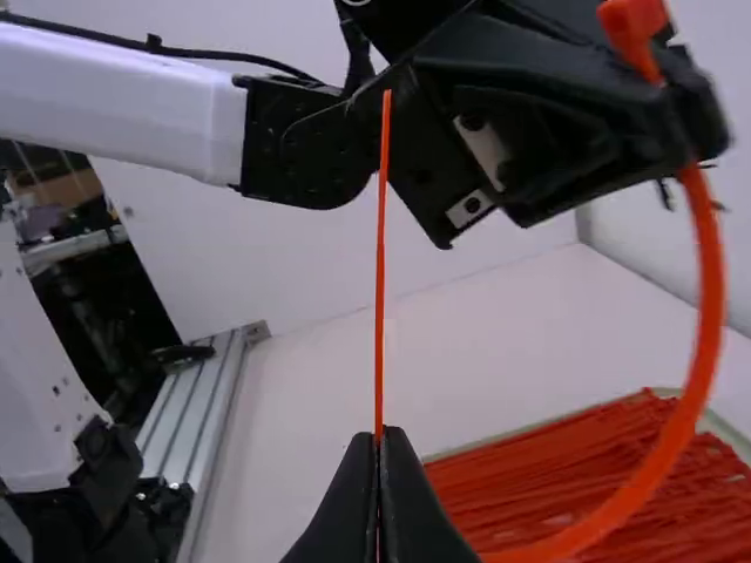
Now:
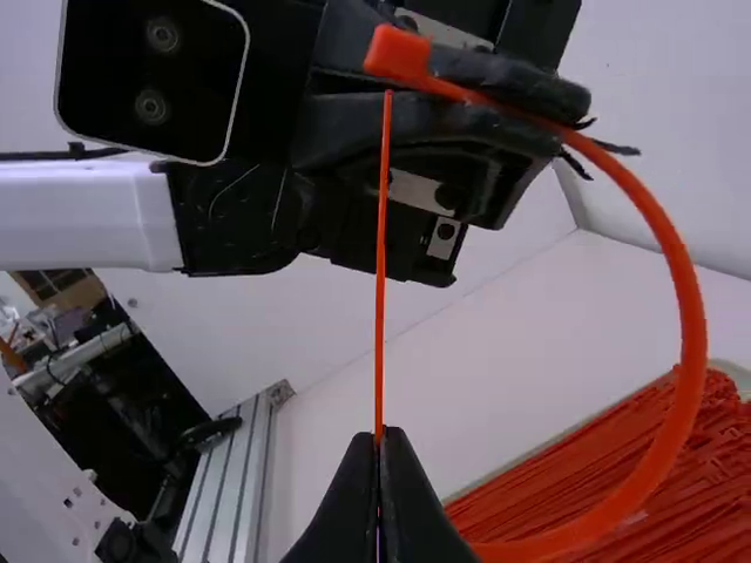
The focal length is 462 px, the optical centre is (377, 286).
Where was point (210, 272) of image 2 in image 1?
[263, 196]
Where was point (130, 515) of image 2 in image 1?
[108, 415]
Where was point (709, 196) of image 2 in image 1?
hidden
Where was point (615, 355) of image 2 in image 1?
[591, 366]
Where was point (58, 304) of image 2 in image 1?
[35, 195]
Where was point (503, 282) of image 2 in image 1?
[497, 275]
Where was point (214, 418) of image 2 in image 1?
[185, 343]
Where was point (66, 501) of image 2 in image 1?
[54, 388]
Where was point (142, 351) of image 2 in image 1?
[122, 261]
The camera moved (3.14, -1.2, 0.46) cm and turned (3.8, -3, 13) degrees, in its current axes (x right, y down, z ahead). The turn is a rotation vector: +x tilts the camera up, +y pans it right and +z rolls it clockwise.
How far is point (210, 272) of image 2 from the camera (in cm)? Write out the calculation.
In image 1: (263, 196)
Lens distortion: small
With the camera's turn undone = (263, 196) rotated by (-3.8, 3, -13) degrees = (276, 253)
Parallax in x = 276 - 210 = 66 px
Pixels from centre = 276 - 377 = -101 px
Depth = (focal length * move right - pixels from centre * move ahead) / parallax = (462 * 3.14 - (-101) * 0.46) / 66 = (1450.68 - (-46.46)) / 66 = 1497.14 / 66 = 22.7 cm
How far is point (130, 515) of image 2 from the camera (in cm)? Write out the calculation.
In image 1: (108, 415)
Lens distortion: small
With the camera's turn undone = (108, 415) rotated by (-3.8, 3, -13) degrees = (172, 499)
Parallax in x = 172 - 130 = 42 px
Pixels from centre = 172 - 377 = -205 px
Depth = (focal length * move right - pixels from centre * move ahead) / parallax = (462 * 3.14 - (-205) * 0.46) / 42 = (1450.68 - (-94.3)) / 42 = 1544.98 / 42 = 36.8 cm
